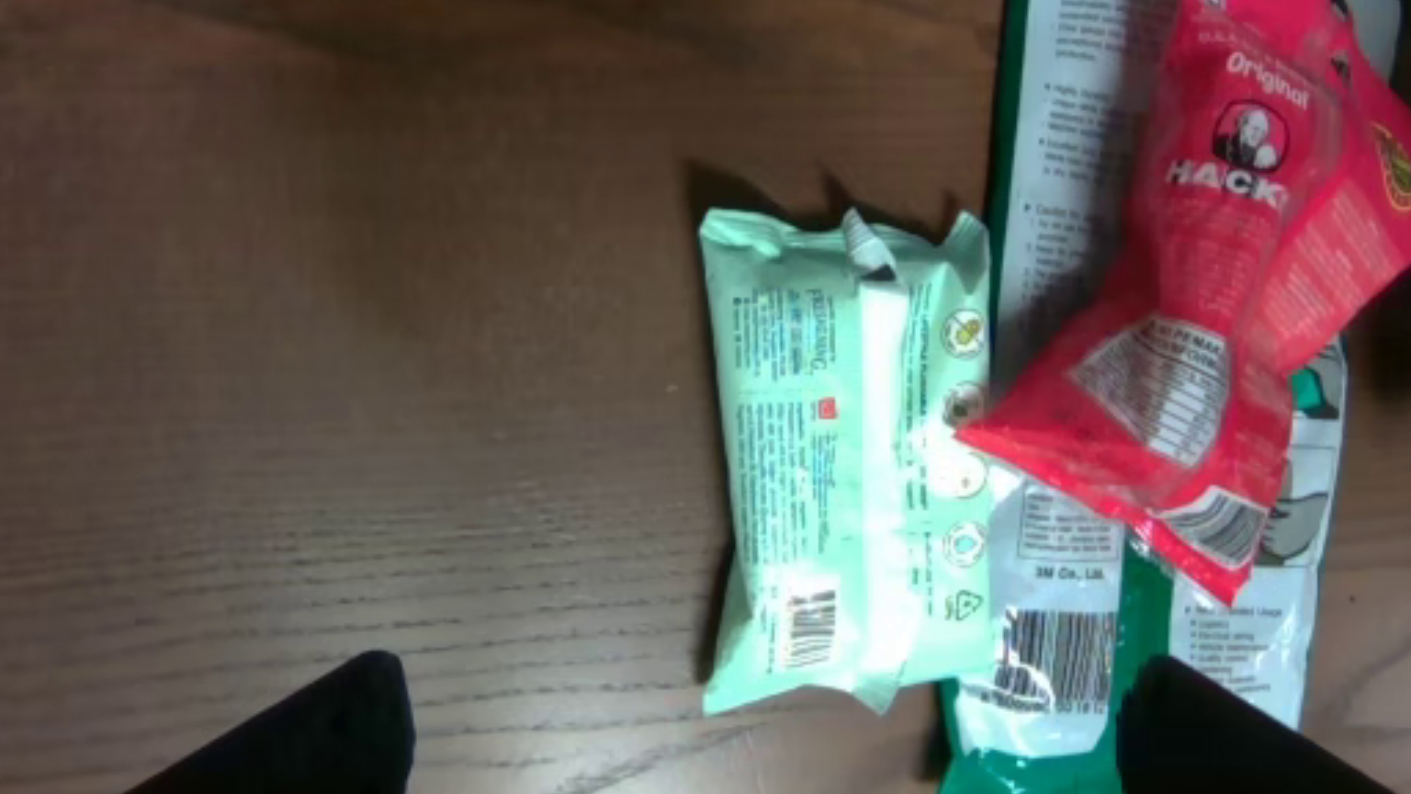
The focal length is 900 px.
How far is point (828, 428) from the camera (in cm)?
22.3
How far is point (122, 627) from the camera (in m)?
0.207
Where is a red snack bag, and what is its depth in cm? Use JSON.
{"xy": [1293, 194], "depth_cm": 21.3}
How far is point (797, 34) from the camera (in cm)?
23.7
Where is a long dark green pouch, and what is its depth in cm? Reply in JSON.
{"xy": [1092, 605], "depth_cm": 26.4}
